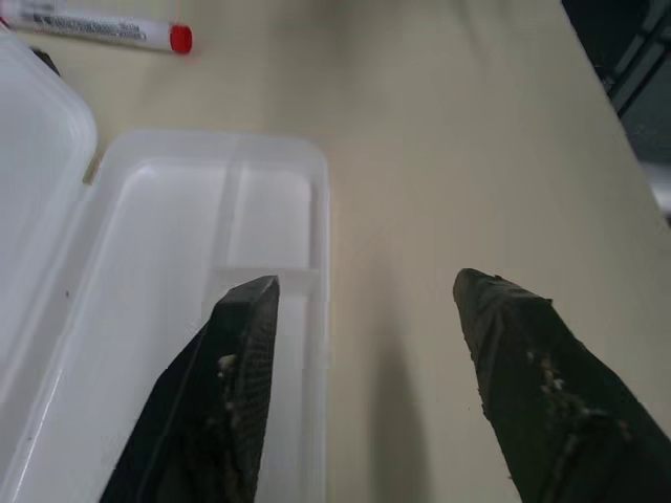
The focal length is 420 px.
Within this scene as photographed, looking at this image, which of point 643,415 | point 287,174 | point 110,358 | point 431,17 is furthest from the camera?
point 431,17

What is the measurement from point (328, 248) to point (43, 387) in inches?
4.15

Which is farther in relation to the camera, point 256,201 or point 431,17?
point 431,17

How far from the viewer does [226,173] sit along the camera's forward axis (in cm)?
18.0

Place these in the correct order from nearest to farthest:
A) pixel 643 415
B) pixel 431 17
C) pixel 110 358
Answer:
pixel 643 415, pixel 110 358, pixel 431 17

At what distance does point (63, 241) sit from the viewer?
0.479 ft

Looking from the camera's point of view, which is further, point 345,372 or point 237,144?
point 237,144

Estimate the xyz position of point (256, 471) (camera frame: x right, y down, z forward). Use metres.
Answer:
(-0.015, 0.042, 0.078)

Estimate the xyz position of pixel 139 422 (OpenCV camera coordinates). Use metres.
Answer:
(-0.030, 0.026, 0.062)

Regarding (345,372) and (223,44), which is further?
(223,44)

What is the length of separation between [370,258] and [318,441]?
6.9 centimetres

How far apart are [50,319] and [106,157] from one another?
0.071 m

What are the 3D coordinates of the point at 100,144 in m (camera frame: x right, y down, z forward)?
(-0.106, -0.049, 0.184)

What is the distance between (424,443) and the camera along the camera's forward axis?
13.0cm

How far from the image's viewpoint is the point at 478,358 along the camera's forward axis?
8.9 centimetres

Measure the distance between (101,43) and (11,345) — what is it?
0.555 feet

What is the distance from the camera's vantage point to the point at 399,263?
16.1 centimetres

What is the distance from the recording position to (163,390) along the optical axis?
2.59 inches

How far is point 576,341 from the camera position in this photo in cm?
6.9

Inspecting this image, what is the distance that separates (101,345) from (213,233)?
5.6cm

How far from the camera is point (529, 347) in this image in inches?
2.71

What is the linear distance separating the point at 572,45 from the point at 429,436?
24.4 centimetres

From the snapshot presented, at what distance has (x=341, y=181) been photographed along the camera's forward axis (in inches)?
7.09
